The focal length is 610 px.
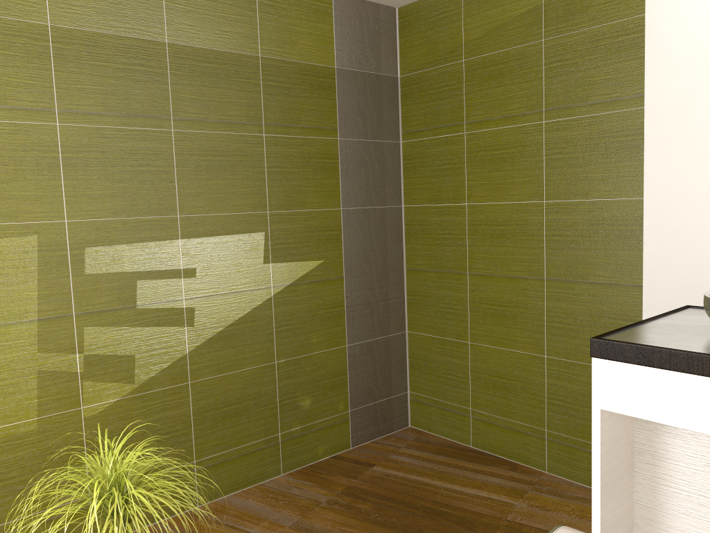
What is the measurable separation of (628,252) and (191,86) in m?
2.27

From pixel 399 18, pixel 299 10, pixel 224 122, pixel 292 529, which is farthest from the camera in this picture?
pixel 399 18

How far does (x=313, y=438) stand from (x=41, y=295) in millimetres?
1738

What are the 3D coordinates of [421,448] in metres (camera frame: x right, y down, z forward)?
(0.41, 1.13, 3.81)

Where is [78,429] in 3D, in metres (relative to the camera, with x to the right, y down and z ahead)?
(-1.24, 0.73, 2.76)

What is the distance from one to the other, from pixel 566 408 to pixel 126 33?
2.87m

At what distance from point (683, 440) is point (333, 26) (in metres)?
2.85

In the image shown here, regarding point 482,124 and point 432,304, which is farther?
point 432,304

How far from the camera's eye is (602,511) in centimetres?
173

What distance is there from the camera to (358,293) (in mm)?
3826

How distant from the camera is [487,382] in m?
3.66

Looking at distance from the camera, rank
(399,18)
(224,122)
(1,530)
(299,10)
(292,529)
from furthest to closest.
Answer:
(399,18) > (299,10) > (224,122) > (292,529) > (1,530)

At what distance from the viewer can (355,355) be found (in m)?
3.83

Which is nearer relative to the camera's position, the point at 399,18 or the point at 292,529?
the point at 292,529

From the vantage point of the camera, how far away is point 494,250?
353 cm

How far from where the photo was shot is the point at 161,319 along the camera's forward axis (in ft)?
9.81

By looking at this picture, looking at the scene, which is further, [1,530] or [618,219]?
[618,219]

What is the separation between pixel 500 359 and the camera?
11.7 ft

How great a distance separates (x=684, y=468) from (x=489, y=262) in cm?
193

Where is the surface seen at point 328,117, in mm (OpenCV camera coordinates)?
(-152, -871, 3602)

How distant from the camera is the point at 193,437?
314cm

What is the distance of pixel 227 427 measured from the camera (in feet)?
10.7

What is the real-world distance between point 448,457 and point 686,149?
212 cm
